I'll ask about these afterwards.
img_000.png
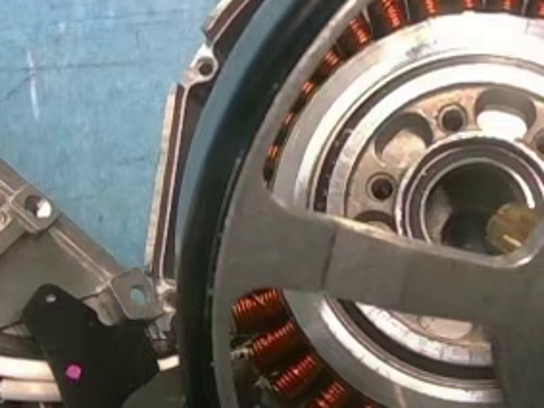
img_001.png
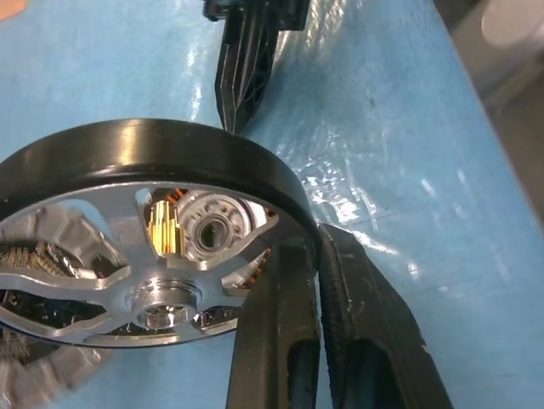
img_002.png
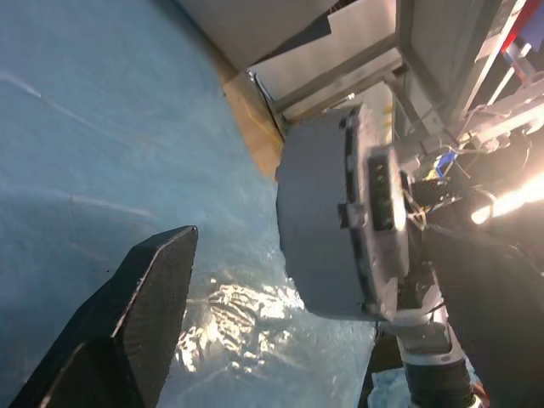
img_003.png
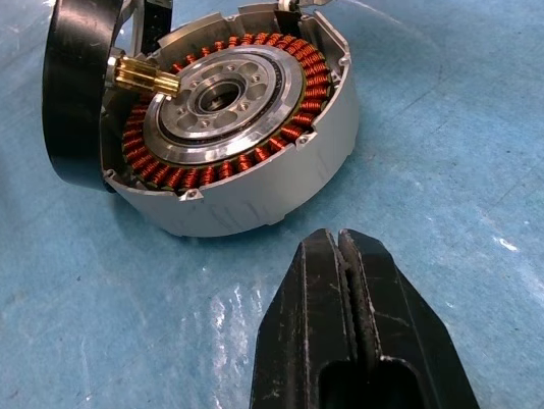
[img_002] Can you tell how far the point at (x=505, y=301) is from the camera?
The z-distance from the camera to the point at (x=505, y=301) is 0.071 m.

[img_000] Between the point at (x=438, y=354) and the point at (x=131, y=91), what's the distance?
The distance of the point at (x=438, y=354) from the point at (x=131, y=91) is about 0.073 m.

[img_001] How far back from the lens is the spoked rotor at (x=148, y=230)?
The distance between the lens and the spoked rotor at (x=148, y=230) is 0.083 m.

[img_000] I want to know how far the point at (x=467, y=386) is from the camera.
Relative to the camera, the point at (x=467, y=386) sits at a depth of 0.091 m.

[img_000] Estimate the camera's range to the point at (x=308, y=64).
Judging by eye, the point at (x=308, y=64) is 0.071 m from the camera.

